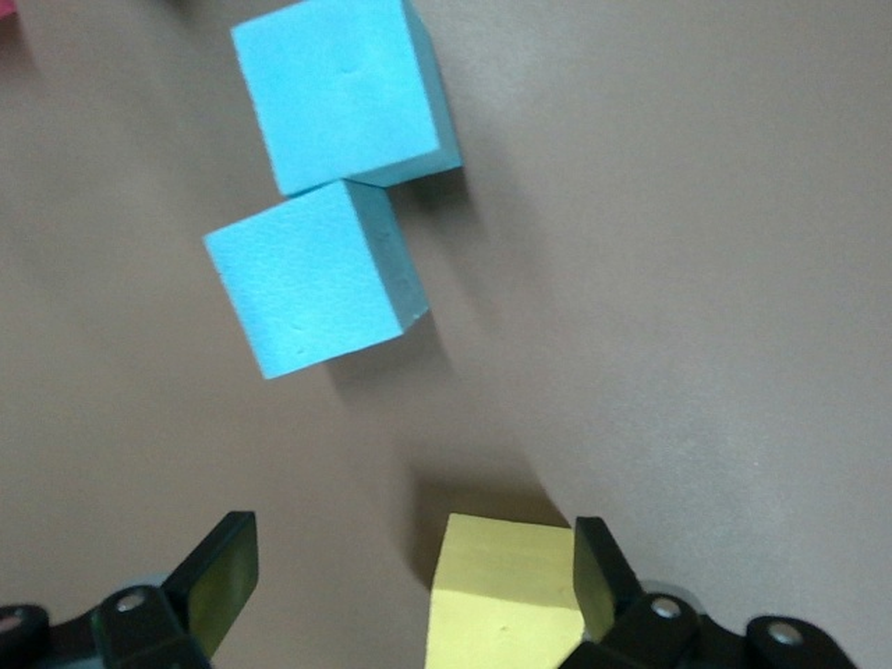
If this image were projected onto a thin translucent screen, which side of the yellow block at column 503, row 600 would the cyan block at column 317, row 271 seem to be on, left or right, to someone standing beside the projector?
Left.
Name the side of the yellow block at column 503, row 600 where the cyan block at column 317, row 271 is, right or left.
Left.
